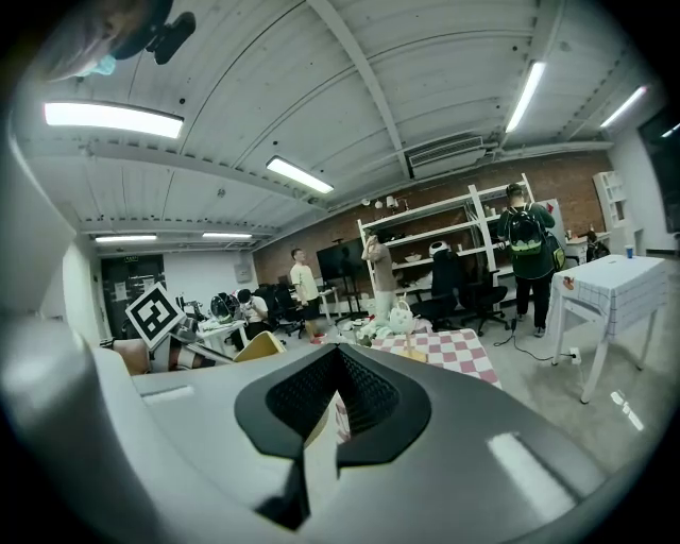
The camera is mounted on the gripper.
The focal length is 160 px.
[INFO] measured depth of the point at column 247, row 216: 11.3 ft
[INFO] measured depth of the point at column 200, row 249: 12.7 ft
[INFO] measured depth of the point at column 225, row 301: 6.7 ft
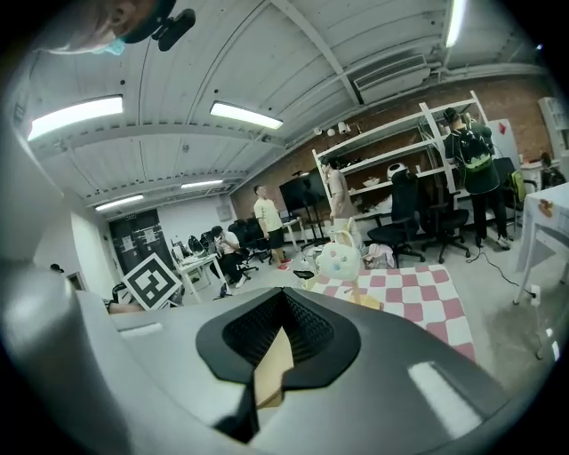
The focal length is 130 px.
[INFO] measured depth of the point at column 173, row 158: 7.3 ft
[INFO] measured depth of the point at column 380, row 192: 7.0 ft
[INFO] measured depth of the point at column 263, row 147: 10.8 ft
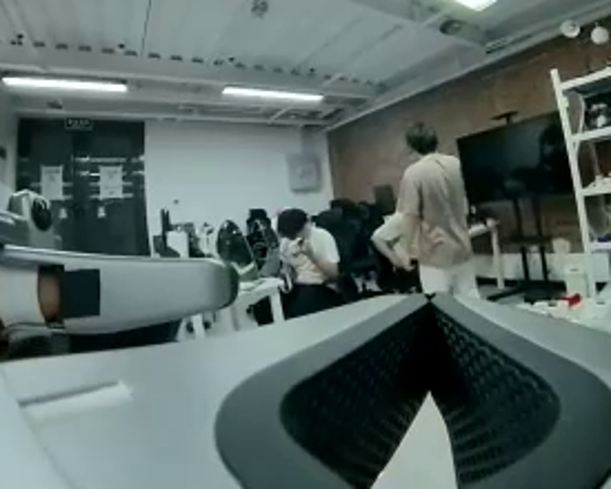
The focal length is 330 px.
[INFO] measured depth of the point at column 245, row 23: 9.0 ft
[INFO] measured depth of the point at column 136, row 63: 10.9 ft
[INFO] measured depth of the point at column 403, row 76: 13.1 ft
